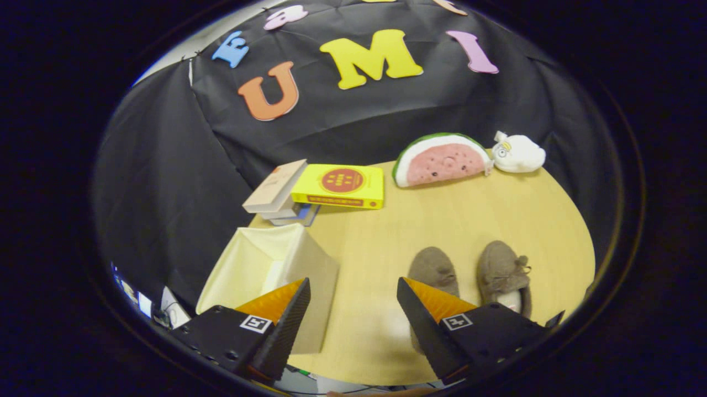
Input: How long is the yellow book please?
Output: 267 mm
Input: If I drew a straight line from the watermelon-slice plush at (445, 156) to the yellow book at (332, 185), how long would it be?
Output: 339 mm
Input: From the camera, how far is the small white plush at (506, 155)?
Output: 387 mm
